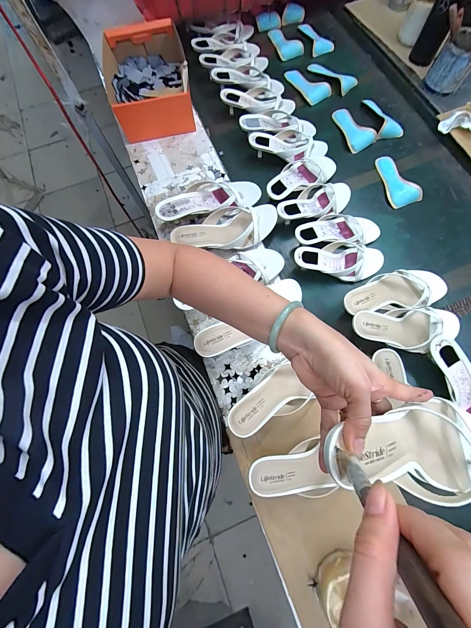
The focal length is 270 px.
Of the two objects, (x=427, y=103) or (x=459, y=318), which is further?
(x=427, y=103)

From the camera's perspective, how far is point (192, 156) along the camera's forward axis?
2.374 ft

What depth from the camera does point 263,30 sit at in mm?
968

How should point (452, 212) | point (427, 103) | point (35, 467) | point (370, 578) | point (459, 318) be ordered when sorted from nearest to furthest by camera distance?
1. point (370, 578)
2. point (35, 467)
3. point (459, 318)
4. point (452, 212)
5. point (427, 103)

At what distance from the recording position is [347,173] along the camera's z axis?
0.72 m

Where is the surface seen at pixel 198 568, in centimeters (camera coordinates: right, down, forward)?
(-14.6, 99.5, 116.9)

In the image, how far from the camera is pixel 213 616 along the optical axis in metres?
1.14

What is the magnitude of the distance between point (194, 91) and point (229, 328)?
770mm

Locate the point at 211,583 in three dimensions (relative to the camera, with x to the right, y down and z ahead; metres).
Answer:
(-0.093, 1.044, 1.164)

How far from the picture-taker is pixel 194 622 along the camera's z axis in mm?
1136

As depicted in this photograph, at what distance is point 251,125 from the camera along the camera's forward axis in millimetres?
716

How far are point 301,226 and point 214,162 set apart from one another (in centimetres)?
31.3

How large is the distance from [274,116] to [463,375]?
0.82m

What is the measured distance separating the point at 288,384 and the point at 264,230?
348 millimetres

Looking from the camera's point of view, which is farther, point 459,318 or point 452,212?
point 452,212

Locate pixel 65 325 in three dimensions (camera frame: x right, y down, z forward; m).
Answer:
(-0.123, 0.006, 0.201)

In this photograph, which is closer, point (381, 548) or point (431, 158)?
point (381, 548)

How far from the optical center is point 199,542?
3.907 ft

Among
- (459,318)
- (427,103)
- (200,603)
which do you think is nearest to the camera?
(459,318)

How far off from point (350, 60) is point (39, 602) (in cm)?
145.6

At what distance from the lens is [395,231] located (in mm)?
674

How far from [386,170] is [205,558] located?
154.8 centimetres

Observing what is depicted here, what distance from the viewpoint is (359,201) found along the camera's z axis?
694 mm
